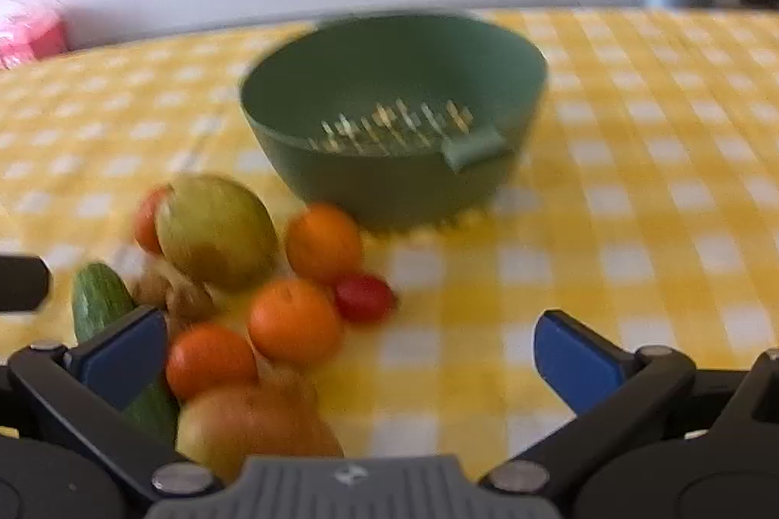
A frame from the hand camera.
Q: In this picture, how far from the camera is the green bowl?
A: ~44.1 centimeters.
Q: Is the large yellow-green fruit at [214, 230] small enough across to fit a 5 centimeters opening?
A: No.
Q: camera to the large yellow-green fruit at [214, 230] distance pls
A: ~30.1 centimeters.
